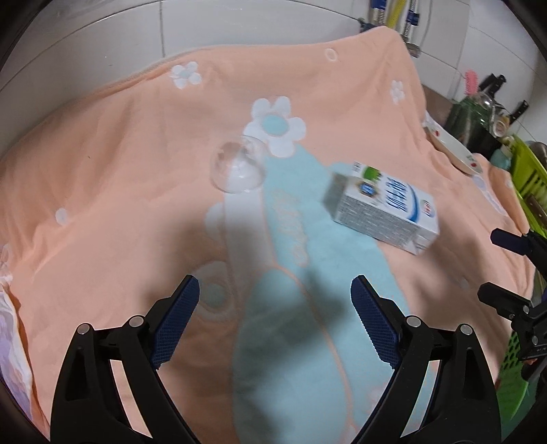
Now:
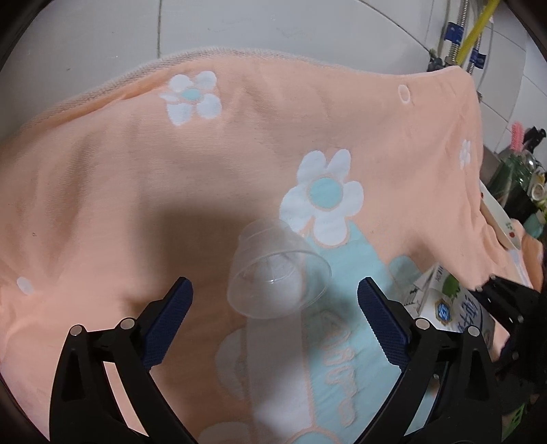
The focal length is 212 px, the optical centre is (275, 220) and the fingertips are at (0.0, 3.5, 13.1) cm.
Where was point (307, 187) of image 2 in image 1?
[259, 121]
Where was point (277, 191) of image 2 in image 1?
[238, 124]
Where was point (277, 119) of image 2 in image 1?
[231, 81]
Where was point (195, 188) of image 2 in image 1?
[189, 121]
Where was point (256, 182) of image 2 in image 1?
[224, 119]
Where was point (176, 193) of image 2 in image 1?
[178, 124]
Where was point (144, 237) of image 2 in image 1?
[159, 152]
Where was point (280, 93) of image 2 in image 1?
[231, 66]
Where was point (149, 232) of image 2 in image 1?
[163, 148]
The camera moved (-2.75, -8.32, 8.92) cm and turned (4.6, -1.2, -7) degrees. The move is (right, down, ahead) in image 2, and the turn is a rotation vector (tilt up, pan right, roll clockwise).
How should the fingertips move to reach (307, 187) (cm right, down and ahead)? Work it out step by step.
Match in image 1: (259, 121)
Lens distortion: too large to triangulate
Depth by eye ≈ 18.0 cm
Right of the camera = (x - centre x) * depth / focal length = (307 - 275) * 18.0 / 212 = 2.7 cm
Down from the camera = (y - centre y) * depth / focal length = (187 - 220) * 18.0 / 212 = -2.8 cm
From the fingertips = (right, down, depth) - fingertips = (2.7, -2.8, 18.0) - (0.0, 3.5, 13.1) = (2.7, -6.3, 4.9) cm
Between the fingers? no
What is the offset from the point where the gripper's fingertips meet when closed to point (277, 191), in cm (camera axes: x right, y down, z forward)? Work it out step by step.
Match in image 1: (238, 124)
Lens distortion: too large to triangulate
Depth by eye ≈ 16.4 cm
Right of the camera = (x - centre x) * depth / focal length = (277 - 275) * 16.4 / 212 = 0.2 cm
Down from the camera = (y - centre y) * depth / focal length = (191 - 220) * 16.4 / 212 = -2.2 cm
From the fingertips = (right, down, depth) - fingertips = (0.2, -2.2, 16.4) - (0.0, 3.5, 13.1) = (0.2, -5.7, 3.3) cm
Between the fingers? no
